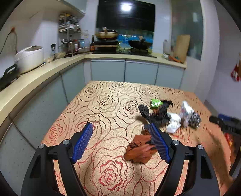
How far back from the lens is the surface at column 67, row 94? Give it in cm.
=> 61.2
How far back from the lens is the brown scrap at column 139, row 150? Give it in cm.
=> 15.0
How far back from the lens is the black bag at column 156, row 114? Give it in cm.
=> 24.0
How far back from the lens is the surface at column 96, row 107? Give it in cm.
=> 31.2
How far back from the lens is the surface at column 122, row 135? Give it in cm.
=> 22.5
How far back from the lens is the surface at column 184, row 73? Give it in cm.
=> 91.9
